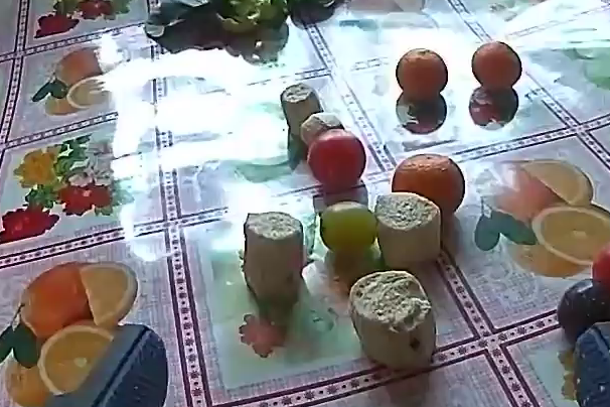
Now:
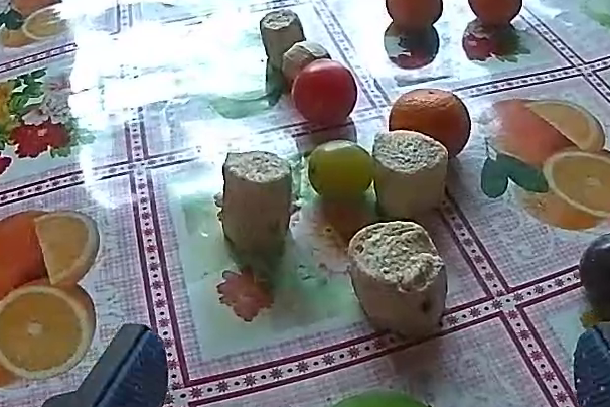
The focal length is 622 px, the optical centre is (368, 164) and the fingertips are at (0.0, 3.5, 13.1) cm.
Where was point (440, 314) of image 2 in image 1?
[430, 352]
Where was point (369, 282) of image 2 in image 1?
[366, 323]
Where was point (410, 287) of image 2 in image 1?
[400, 327]
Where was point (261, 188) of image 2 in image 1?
[275, 244]
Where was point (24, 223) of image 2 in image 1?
[71, 272]
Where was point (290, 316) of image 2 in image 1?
[300, 353]
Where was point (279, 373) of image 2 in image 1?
[289, 400]
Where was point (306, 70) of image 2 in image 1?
[320, 138]
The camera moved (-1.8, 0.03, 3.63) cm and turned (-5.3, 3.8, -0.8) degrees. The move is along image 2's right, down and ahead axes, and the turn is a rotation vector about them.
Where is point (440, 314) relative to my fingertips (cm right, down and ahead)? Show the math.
Same point in image 1: (430, 352)
Lens distortion: small
With the camera's turn undone = (430, 352) rotated by (5.3, -3.8, 0.8) degrees = (385, 291)
Parallax in x = 385 - 440 = -55 px
Pixels from centre = 385 - 368 = 17 px
Depth = (focal length * move right - pixels from centre * move ahead) / parallax = (622 * (-1.8) - 17 * 3.63) / (-55) = (-1119.6 - 61.71) / (-55) = -1181.31 / (-55) = 21.5 cm
Right of the camera: about 2.6 cm
Down from the camera: about 5.3 cm
Offset = (right, down, depth) - fingertips = (2.6, 5.3, 21.5) - (0.0, 3.5, 13.1) = (2.6, 1.8, 8.4) cm
Would closing now pinch that exact spot? no
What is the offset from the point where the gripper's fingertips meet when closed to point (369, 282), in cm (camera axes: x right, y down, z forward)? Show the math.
Same point in image 1: (366, 323)
Lens distortion: small
With the camera's turn undone = (366, 323) rotated by (5.3, -3.8, 0.8) degrees = (323, 263)
Parallax in x = 323 - 369 = -46 px
Pixels from centre = 323 - 368 = -45 px
Depth = (focal length * move right - pixels from centre * move ahead) / parallax = (622 * (-1.8) - (-45) * 3.63) / (-46) = (-1119.6 - (-163.35)) / (-46) = -956.25 / (-46) = 20.8 cm
Right of the camera = (x - centre x) * depth / focal length = (369 - 368) * 20.8 / 622 = 0.0 cm
Down from the camera = (y - centre y) * depth / focal length = (282 - 164) * 20.8 / 622 = 3.9 cm
Offset = (right, down, depth) - fingertips = (0.0, 3.9, 20.8) - (0.0, 3.5, 13.1) = (0.0, 0.4, 7.7) cm
Would closing now pinch that exact spot? no
